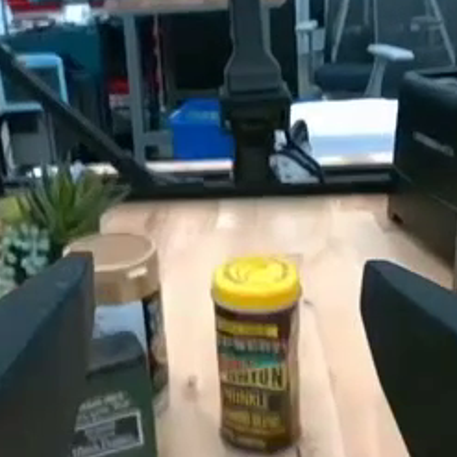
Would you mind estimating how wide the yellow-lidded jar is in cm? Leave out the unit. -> 4.4
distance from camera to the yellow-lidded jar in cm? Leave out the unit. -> 32.7
